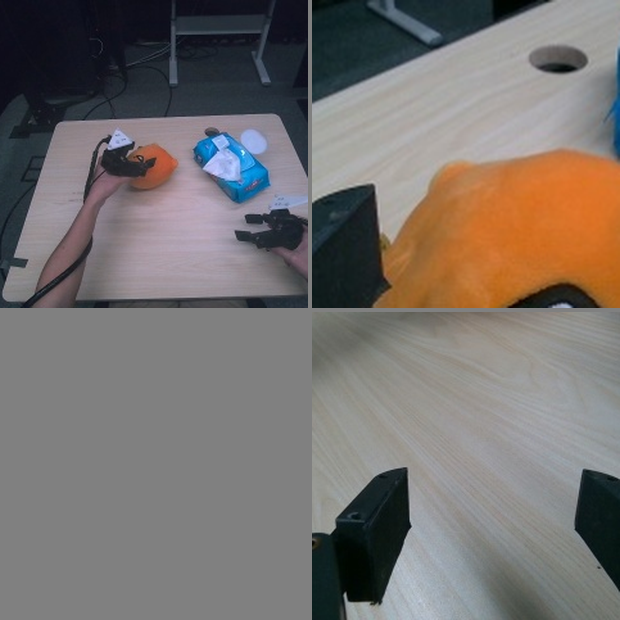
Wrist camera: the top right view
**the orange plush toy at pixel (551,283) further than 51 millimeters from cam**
yes

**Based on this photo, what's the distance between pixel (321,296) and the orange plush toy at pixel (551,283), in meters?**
around 0.040 meters

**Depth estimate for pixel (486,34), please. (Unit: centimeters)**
around 42.4 centimeters

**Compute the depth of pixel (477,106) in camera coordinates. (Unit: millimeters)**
around 337 millimeters

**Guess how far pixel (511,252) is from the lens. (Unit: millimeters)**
around 90 millimeters

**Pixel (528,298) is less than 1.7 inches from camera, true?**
no

